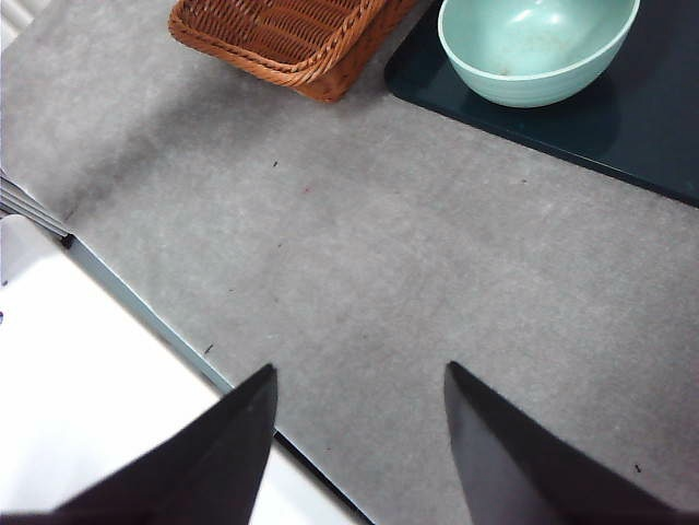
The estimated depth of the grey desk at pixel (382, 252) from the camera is 34.2 cm.
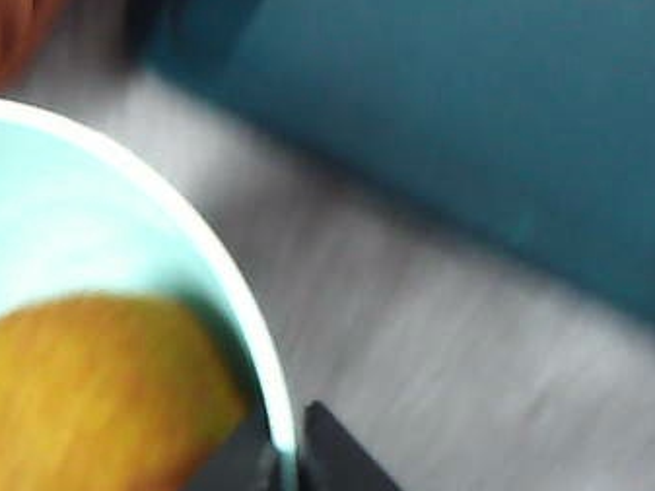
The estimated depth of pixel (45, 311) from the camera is 14.0 cm.
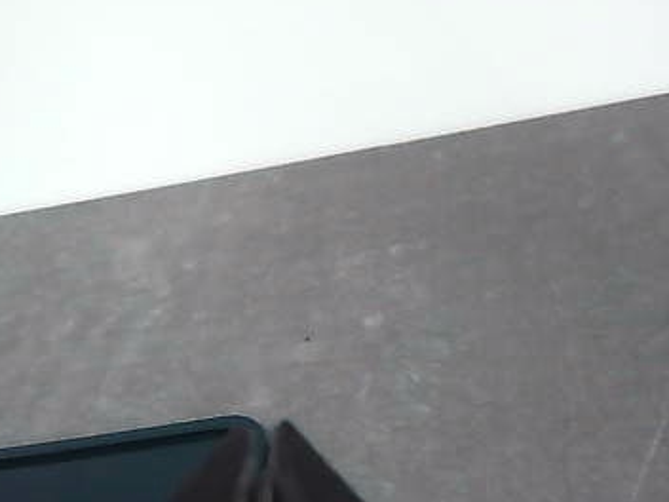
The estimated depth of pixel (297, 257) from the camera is 60.6 cm.
